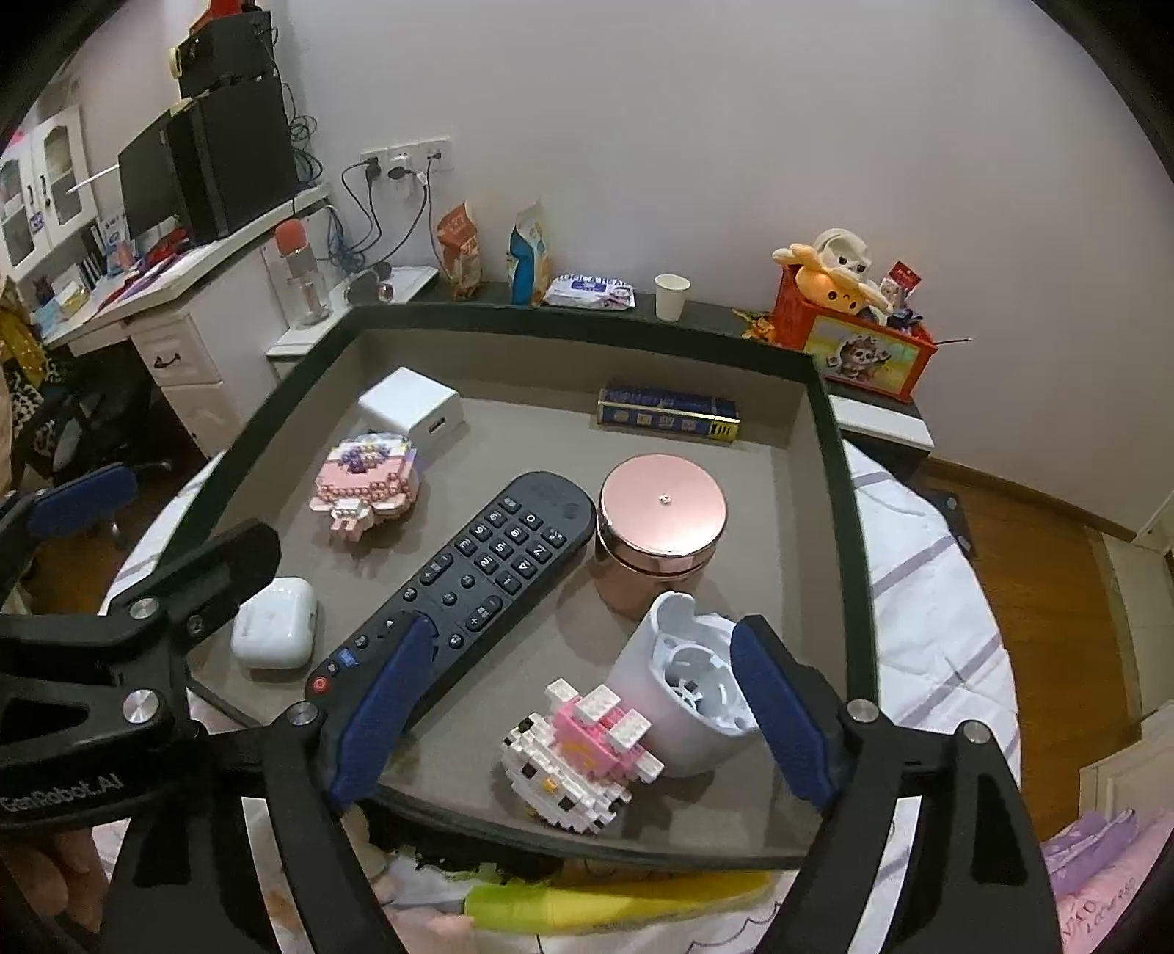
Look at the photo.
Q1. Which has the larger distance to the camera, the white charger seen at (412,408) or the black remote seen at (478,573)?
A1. The farther one is the white charger.

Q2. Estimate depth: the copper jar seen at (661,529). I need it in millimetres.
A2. Around 149 millimetres.

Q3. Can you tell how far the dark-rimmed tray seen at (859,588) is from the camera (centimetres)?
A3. Roughly 13.6 centimetres.

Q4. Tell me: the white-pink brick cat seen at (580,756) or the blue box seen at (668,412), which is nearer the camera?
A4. The white-pink brick cat is closer to the camera.

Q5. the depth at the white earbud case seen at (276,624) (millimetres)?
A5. Approximately 156 millimetres.

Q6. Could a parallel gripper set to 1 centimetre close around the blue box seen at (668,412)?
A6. no

